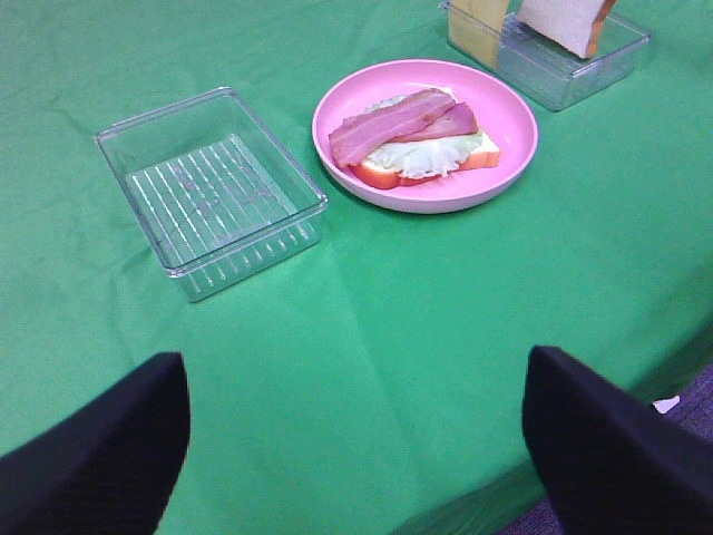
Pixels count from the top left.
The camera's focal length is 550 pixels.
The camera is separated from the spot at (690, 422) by 1073 millimeters.
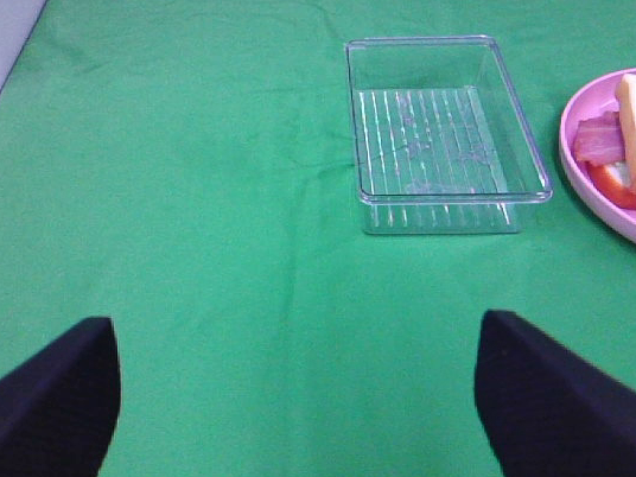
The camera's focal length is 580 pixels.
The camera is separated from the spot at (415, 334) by 397 millimeters.
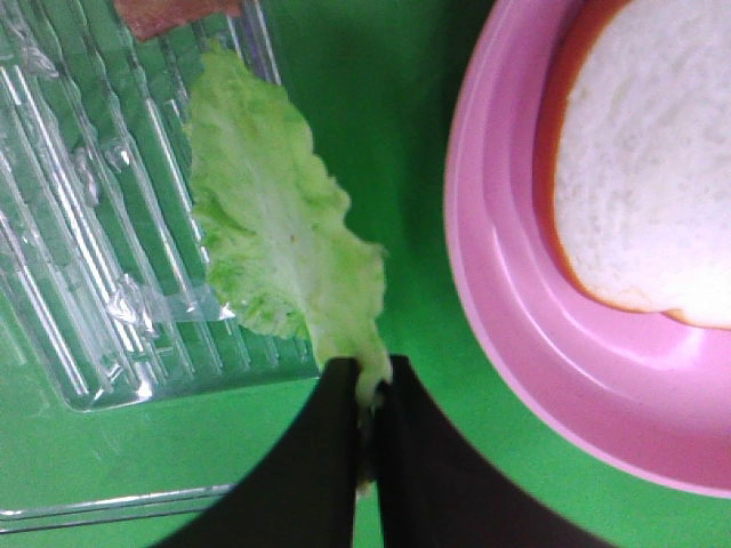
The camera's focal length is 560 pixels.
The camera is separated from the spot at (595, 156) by 148 millimeters.
